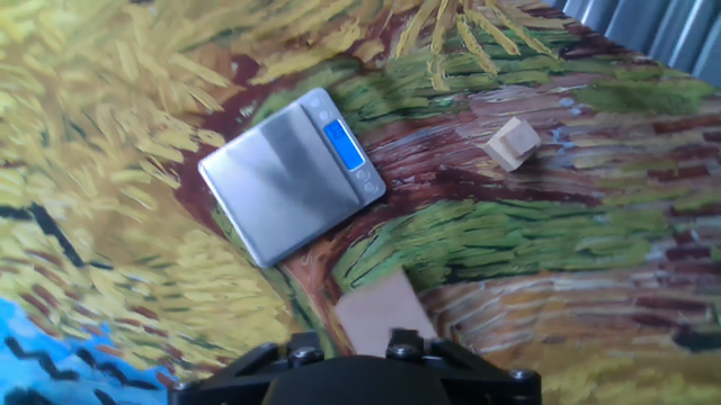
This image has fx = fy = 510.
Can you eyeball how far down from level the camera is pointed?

Approximately 86°.

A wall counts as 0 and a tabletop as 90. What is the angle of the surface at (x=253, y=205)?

Approximately 90°.

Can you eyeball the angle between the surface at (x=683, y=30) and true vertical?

Approximately 88°.

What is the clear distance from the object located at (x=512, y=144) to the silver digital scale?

Approximately 9 cm.

